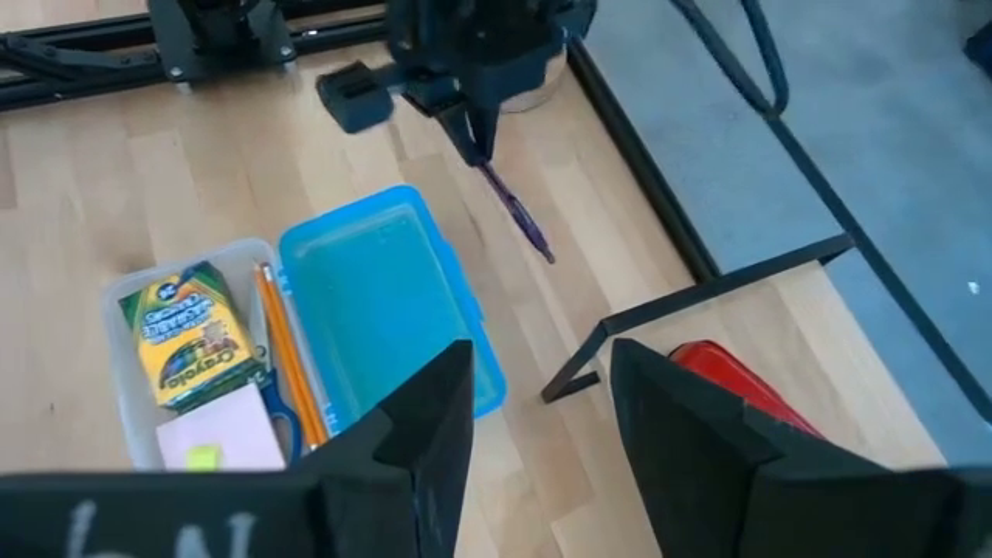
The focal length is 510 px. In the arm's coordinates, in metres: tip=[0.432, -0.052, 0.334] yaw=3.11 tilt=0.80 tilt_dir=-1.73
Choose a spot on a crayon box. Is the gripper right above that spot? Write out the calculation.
Crayon box: pixel (191, 334)
Where the gripper would land: (449, 473)
Gap right in the picture ≈ -0.205 m
Gap up in the picture ≈ 0.094 m
Picture right, in the arm's axes = (cos(yaw), sin(yaw)) = (cos(3.11), sin(3.11)) = (-1.000, 0.032)
Picture up, in the arm's axes = (-sin(yaw), cos(yaw)) = (-0.032, -1.000)
Move = gap right · picture right + gap up · picture up = -0.205 · (-1.000, 0.032) + 0.094 · (-0.032, -1.000) = (0.202, -0.101) m
Target = tip + move = (0.432, -0.052) + (0.202, -0.101) = (0.634, -0.153) m
Distance to move = √(0.202² + (-0.101)²) = 0.226 m
Lined up (within 0.02 m)? 0.226 ≥ 0.02, so no
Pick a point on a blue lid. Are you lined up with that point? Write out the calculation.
Blue lid: pixel (380, 310)
Where the gripper would land: (449, 473)
Gap right in the picture ≈ -0.067 m
Gap up in the picture ≈ 0.133 m
Picture right, in the arm's axes = (cos(yaw), sin(yaw)) = (cos(3.11), sin(3.11)) = (-1.000, 0.032)
Picture up, in the arm's axes = (-sin(yaw), cos(yaw)) = (-0.032, -1.000)
Move = gap right · picture right + gap up · picture up = -0.067 · (-1.000, 0.032) + 0.133 · (-0.032, -1.000) = (0.063, -0.135) m
Target = tip + move = (0.432, -0.052) + (0.063, -0.135) = (0.495, -0.187) m
Distance to move = √(0.063² + (-0.135)²) = 0.149 m
Lined up (within 0.02 m)? 0.149 ≥ 0.02, so no
